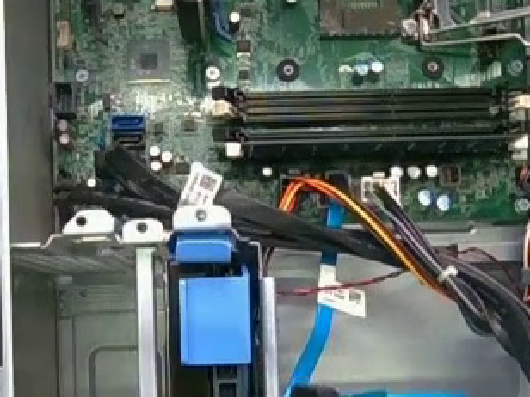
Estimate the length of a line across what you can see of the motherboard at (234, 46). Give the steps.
True size: about 24.6 cm
Endpoints: (52, 46), (529, 46)
Size in pixels = 529 - 52 = 477 px
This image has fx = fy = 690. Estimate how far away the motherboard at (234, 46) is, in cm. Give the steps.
Depth = focal length * true size / size in pixels = 690 * 24.6 / 477 = 35.6 cm
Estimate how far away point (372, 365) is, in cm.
36.8
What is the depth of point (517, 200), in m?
0.353
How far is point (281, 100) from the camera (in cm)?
34.6
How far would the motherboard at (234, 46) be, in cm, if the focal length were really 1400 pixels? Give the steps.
Depth = focal length * true size / size in pixels = 1400 * 24.6 / 477 = 72.2 cm
